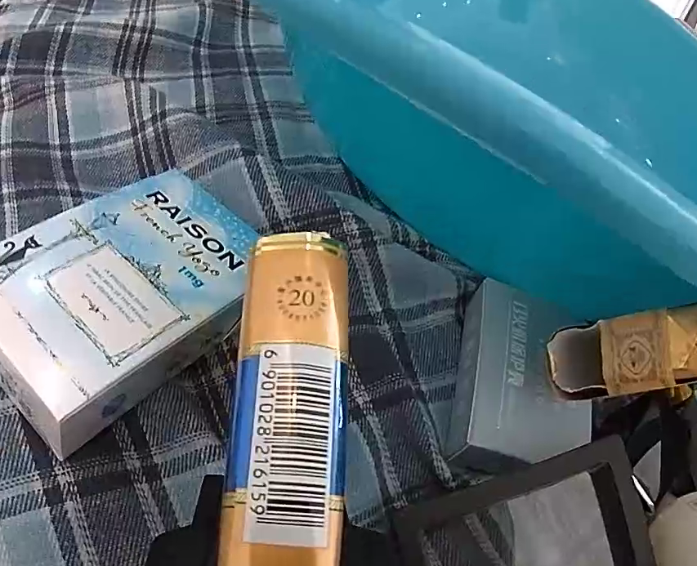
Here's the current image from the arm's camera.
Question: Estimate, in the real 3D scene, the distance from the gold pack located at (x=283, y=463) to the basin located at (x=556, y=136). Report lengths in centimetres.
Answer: It comes to 8.1 cm.

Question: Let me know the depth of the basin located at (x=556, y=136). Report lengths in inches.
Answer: Estimated at 3.6 in.

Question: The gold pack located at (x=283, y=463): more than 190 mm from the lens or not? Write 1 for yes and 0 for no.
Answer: 0

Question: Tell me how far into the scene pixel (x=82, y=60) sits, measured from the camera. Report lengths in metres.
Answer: Somewhere near 0.204 m.

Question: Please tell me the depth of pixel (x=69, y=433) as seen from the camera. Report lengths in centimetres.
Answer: 9.7 cm, roughly.

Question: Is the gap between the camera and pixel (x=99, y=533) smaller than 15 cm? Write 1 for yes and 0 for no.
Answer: 1

